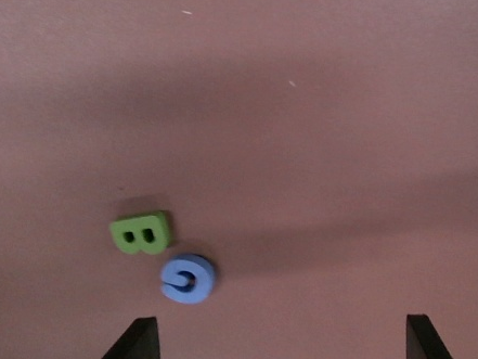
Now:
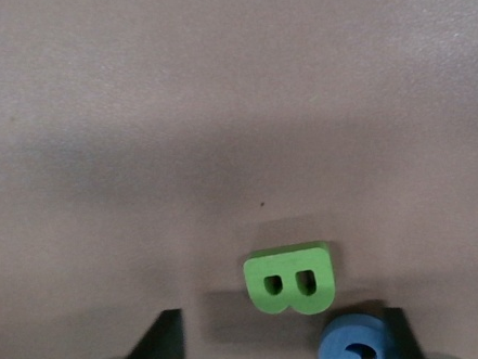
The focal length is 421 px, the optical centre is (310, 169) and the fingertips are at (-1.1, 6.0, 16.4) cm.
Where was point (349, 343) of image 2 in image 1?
[179, 270]
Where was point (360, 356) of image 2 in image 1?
[186, 278]
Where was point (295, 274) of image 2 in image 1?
[141, 231]
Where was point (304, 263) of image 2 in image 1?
[145, 224]
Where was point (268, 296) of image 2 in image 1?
[126, 243]
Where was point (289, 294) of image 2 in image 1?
[139, 242]
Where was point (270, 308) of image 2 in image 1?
[128, 250]
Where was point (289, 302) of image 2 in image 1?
[140, 247]
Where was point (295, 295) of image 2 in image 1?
[142, 243]
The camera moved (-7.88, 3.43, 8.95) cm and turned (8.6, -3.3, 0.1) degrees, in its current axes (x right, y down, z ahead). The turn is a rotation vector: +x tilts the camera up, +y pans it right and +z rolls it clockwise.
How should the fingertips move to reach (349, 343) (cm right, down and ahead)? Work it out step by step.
In image 1: (179, 270)
Lens distortion: small
Without the rotation = (179, 270) rotated by (-8.6, 3.3, -0.1) degrees = (200, 338)
Shift in x = 200 - 349 = -149 px
Pixels from centre = 200 - 310 = -110 px
Depth = (focal length × move right - pixels from centre × move ahead) / shift = (421 × (-7.88) - (-110) × 8.95) / (-149) = (-3317.48 - (-984.5)) / (-149) = -2332.98 / (-149) = 15.7 cm
Right of the camera = (x - centre x) × depth / focal length = (349 - 310) × 15.7 / 421 = 1.5 cm
Down from the camera = (y - centre y) × depth / focal length = (343 - 169) × 15.7 / 421 = 6.5 cm
Offset = (right, down, depth) - fingertips = (1.5, 6.5, 15.7) - (-1.1, 6.0, 16.4) = (2.6, 0.5, -0.7) cm
Would the fingertips close on that exact spot? maybe
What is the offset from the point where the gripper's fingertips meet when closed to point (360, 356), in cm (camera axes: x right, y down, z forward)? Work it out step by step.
In image 1: (186, 278)
Lens distortion: small
Without the rotation = (186, 278) rotated by (-8.6, 3.3, -0.1) degrees = (207, 347)
Shift in x = 207 - 360 = -153 px
Pixels from centre = 207 - 310 = -103 px
Depth = (focal length × move right - pixels from centre × move ahead) / shift = (421 × (-7.88) - (-103) × 8.95) / (-153) = (-3317.48 - (-921.85)) / (-153) = -2395.63 / (-153) = 15.7 cm
Right of the camera = (x - centre x) × depth / focal length = (360 - 310) × 15.7 / 421 = 1.9 cm
Down from the camera = (y - centre y) × depth / focal length = (356 - 169) × 15.7 / 421 = 7.0 cm
Offset = (right, down, depth) - fingertips = (1.9, 7.0, 15.7) - (-1.1, 6.0, 16.4) = (3.0, 1.0, -0.7) cm
Would the fingertips close on that exact spot? maybe
